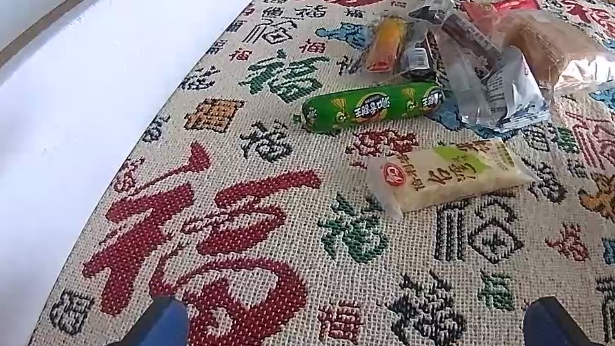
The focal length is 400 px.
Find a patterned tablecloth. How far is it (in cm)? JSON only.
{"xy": [323, 258], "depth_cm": 18.5}
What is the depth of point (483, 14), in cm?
35.9
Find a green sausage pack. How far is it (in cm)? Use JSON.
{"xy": [372, 109], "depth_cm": 23.9}
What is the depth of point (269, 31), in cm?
33.5
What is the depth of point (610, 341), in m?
0.159
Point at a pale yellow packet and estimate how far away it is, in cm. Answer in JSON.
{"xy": [449, 173], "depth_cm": 20.7}
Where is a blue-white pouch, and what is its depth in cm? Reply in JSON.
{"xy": [503, 97], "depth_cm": 25.1}
